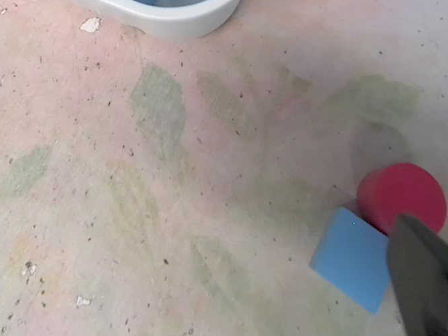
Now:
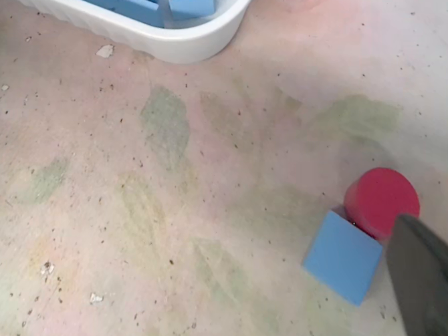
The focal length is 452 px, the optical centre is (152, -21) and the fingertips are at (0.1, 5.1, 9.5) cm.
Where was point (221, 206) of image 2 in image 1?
[221, 199]
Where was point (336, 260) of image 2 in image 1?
[348, 261]
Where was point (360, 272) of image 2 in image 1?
[376, 274]
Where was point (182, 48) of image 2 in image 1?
[179, 26]
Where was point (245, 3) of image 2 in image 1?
out of view
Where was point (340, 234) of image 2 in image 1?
[352, 233]
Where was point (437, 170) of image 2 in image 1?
out of view
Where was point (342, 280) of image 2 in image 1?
[355, 283]
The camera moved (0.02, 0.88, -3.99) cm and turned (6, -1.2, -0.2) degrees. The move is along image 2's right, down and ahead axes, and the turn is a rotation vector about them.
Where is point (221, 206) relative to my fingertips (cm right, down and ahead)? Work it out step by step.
Match in image 1: (221, 199)
Lens distortion: small
With the camera's turn undone = (221, 199) rotated by (-6, 1.2, 0.2) degrees = (234, 262)
Shift in y = 262 - 206 = 56 px
Pixels from centre = 262 - (-21) = 283 px
Depth = (focal length * move down - pixels from centre * move ahead) / shift = (452 * 0.88 - 283 * (-3.99)) / 56 = (397.76 - (-1129.17)) / 56 = 1526.93 / 56 = 27.3 cm
Right of the camera: about 4.1 cm
Down from the camera: about 12.8 cm
Offset = (right, down, depth) - fingertips = (4.1, 12.8, 27.3) - (0.1, 5.1, 9.5) = (4.0, 7.7, 17.8) cm
Between the fingers? no
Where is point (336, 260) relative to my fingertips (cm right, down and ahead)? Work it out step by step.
Match in image 1: (348, 261)
Lens distortion: small
With the camera's turn undone = (348, 261) rotated by (-6, 1.2, 0.2) degrees = (374, 336)
Shift in y = 336 - 260 = 76 px
Pixels from centre = 336 - (-21) = 357 px
Depth = (focal length * move down - pixels from centre * move ahead) / shift = (452 * 0.88 - 357 * (-3.99)) / 76 = (397.76 - (-1424.43)) / 76 = 1822.19 / 76 = 24.0 cm
Right of the camera: about 9.7 cm
Down from the camera: about 14.0 cm
Offset = (right, down, depth) - fingertips = (9.7, 14.0, 24.0) - (0.1, 5.1, 9.5) = (9.6, 8.9, 14.5) cm
Between the fingers? no
